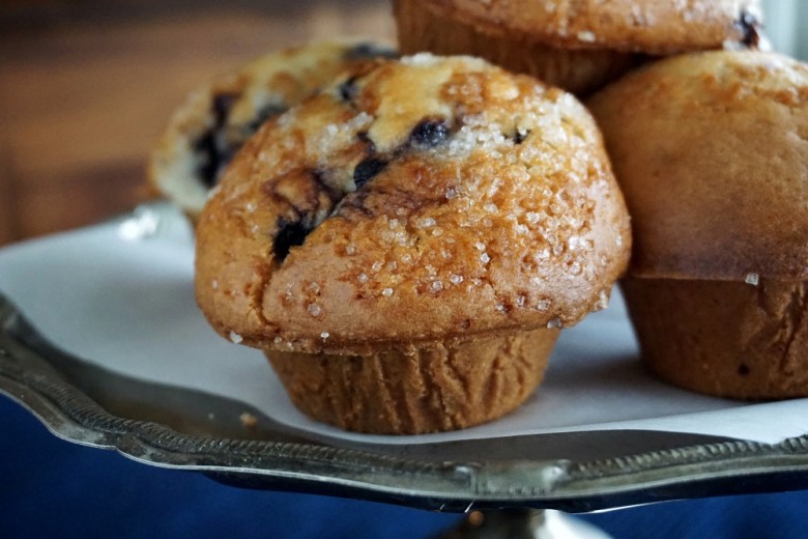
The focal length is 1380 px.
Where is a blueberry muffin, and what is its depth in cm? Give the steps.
Pixel: (413, 244)
Edges: (208, 315), (609, 172)
Size in the image = √((609 - 208)² + (315 - 172)²) = 426 px
True size ≈ 8.2 cm
Depth = focal length · true size / size in the image = 1380 · 8.2 / 426 = 26.6 cm
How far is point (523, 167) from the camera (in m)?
0.27
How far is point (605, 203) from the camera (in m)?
0.27
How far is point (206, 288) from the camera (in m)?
0.28
